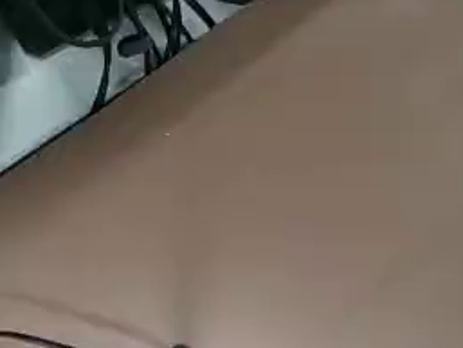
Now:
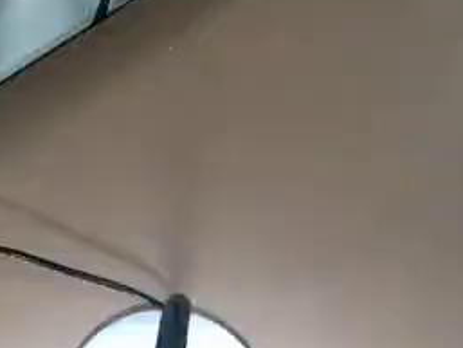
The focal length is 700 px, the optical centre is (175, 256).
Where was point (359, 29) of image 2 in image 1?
[347, 111]
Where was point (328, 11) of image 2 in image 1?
[317, 94]
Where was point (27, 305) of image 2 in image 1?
out of view
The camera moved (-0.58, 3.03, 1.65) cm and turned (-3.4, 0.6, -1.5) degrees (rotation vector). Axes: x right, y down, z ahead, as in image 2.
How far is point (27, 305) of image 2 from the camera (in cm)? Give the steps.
In image 1: out of view, so can't triangulate
Estimated depth ≈ 49.2 cm
